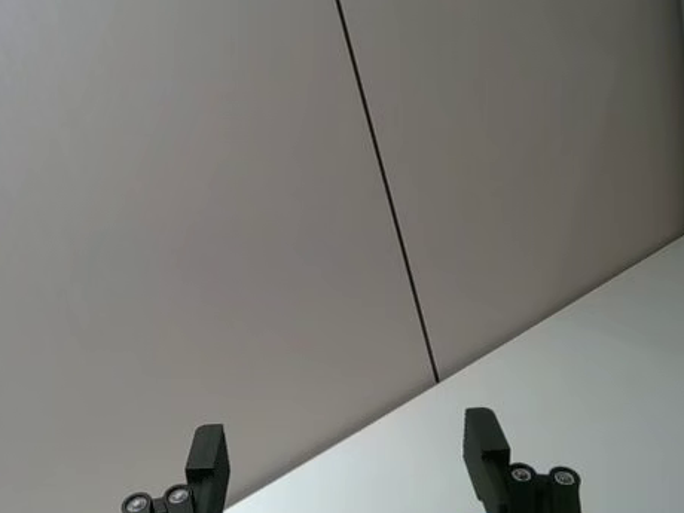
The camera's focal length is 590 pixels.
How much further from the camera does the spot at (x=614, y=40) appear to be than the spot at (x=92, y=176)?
0.227 m
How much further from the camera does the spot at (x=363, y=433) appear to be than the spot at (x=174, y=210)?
0.100 m
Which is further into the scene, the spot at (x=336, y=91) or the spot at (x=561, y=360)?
The spot at (x=561, y=360)
